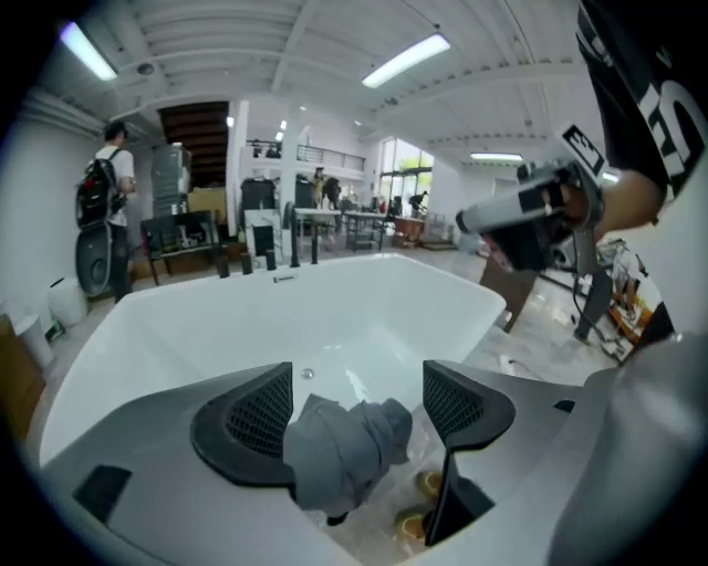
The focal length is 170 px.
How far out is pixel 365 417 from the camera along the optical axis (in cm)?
20.0

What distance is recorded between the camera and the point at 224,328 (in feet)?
1.889

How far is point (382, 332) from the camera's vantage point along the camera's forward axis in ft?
3.518

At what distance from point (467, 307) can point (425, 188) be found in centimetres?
693.9

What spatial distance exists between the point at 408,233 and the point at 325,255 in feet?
7.290

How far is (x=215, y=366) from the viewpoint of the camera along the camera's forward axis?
22.15 inches

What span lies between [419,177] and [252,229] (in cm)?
681.2

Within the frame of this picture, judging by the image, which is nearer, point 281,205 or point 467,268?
point 281,205

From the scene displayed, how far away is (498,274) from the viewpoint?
53.97 inches

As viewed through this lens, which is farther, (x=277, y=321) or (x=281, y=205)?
(x=281, y=205)

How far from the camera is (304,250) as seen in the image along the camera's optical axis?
2940mm

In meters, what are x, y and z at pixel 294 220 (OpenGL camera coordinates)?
(-0.270, 0.257, -0.647)

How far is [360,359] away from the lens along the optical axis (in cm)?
85.5

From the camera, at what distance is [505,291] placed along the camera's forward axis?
1.317 metres

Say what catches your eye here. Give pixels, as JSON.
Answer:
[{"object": "cloth", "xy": [337, 448]}]

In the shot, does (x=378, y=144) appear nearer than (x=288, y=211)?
No

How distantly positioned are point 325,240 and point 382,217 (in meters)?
1.263

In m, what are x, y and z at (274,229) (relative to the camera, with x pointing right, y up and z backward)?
(-1.174, 0.733, -2.118)
